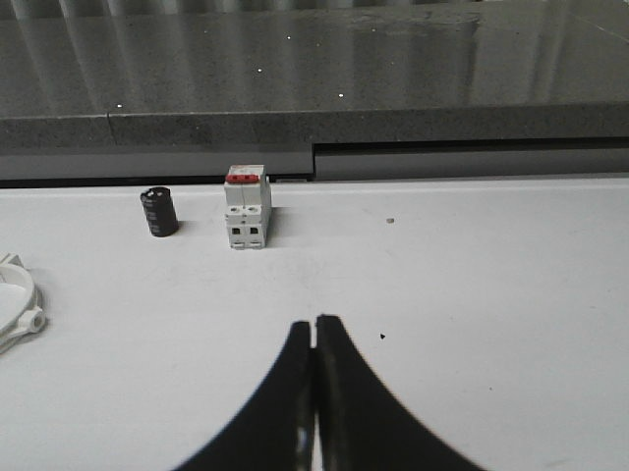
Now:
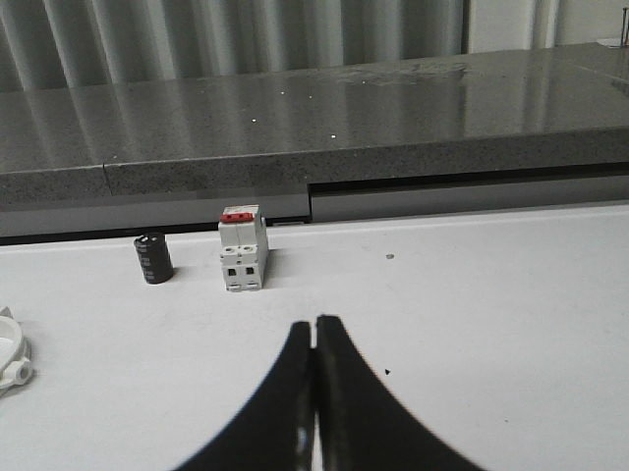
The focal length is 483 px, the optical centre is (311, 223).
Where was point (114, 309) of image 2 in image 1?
[121, 261]
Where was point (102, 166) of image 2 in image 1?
[107, 116]
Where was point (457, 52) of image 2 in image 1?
[472, 0]
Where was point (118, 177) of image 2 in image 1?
[122, 127]
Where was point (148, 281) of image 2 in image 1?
[154, 234]
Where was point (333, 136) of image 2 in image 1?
[341, 95]
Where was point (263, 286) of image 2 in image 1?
[266, 244]
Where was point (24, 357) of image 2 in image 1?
[36, 306]
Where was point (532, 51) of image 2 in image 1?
[549, 3]
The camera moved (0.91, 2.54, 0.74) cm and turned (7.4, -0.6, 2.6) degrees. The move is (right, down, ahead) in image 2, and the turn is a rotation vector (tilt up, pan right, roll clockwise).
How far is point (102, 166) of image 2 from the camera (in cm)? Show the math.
Same point in image 1: (107, 116)
Lens distortion: small
With the camera's turn undone = (107, 116) rotated by (-7.4, 0.6, -2.6) degrees = (114, 189)
Disparity in y = 189 - 166 = 23 px
Pixels from centre = 189 - 223 = -34 px
Depth = (focal length · move down - pixels from centre · move ahead) / disparity = (483 · 2.54 - (-34) · 0.74) / 23 = (1226.82 - (-25.16)) / 23 = 1251.98 / 23 = 54.4 cm
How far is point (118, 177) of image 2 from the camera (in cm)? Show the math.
Same point in image 1: (122, 127)
Lens distortion: small
With the camera's turn undone = (122, 127) rotated by (-7.4, 0.6, -2.6) degrees = (128, 199)
Disparity in y = 199 - 177 = 22 px
Pixels from centre = 199 - 223 = -24 px
Depth = (focal length · move down - pixels from centre · move ahead) / disparity = (483 · 2.54 - (-24) · 0.74) / 22 = (1226.82 - (-17.76)) / 22 = 1244.58 / 22 = 56.6 cm
